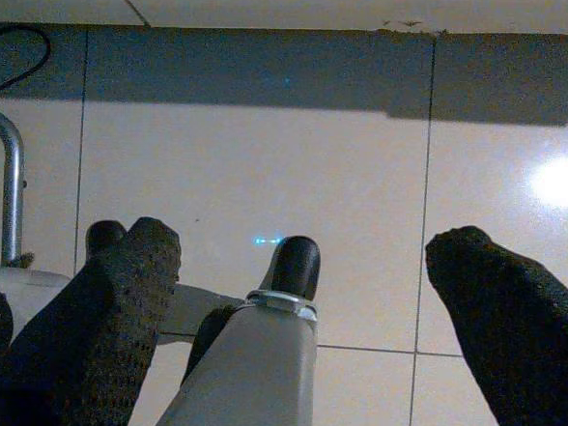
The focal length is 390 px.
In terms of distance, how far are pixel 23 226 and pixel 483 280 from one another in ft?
2.475

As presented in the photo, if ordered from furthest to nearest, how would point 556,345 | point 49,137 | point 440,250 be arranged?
point 49,137 → point 440,250 → point 556,345

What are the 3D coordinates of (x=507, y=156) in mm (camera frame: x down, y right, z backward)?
(-88, 349, -607)

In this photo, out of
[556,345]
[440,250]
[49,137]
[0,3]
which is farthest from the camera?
[49,137]

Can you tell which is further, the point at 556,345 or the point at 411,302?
the point at 411,302

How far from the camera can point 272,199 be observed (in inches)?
24.93

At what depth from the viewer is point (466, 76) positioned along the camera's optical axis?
1.996ft

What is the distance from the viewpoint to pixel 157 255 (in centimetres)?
8.7

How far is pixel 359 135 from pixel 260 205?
195 millimetres

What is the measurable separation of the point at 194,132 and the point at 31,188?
0.297m

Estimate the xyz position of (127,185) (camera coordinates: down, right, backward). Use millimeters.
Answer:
(-46, -263, -649)

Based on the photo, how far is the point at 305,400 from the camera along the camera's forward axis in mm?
176

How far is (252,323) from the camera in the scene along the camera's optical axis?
25.3 cm

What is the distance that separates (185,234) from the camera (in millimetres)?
644

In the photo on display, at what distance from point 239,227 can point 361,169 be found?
0.219 metres

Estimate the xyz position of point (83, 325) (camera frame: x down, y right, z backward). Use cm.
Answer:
(1.8, -3.1, -6.1)

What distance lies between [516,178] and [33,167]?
791 mm

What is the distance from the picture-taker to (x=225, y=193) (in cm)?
63.9

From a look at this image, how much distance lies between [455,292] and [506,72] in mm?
643

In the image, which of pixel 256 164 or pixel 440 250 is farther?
pixel 256 164

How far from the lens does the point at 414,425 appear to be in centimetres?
62.1

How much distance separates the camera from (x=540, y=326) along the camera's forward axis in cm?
6.6

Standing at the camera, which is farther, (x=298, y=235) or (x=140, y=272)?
(x=298, y=235)
